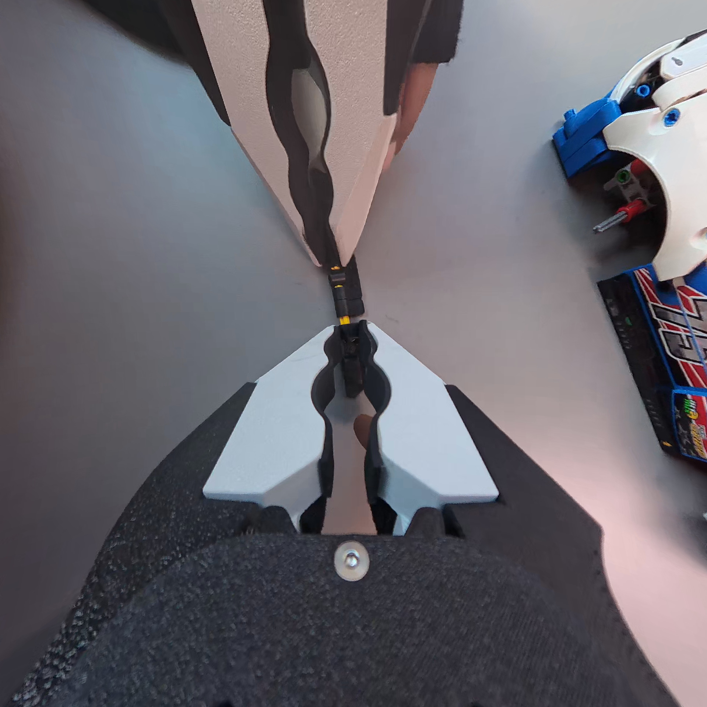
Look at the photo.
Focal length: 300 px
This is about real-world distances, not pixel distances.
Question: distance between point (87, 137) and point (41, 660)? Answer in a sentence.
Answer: In the real scene, point (87, 137) and point (41, 660) are separated by 27.0 centimeters, point to point.

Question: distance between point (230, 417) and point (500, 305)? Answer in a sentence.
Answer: In the real scene, point (230, 417) and point (500, 305) are separated by 14.2 centimeters, point to point.

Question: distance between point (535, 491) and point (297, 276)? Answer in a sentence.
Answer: In the real scene, point (535, 491) and point (297, 276) are separated by 13.5 centimeters, point to point.

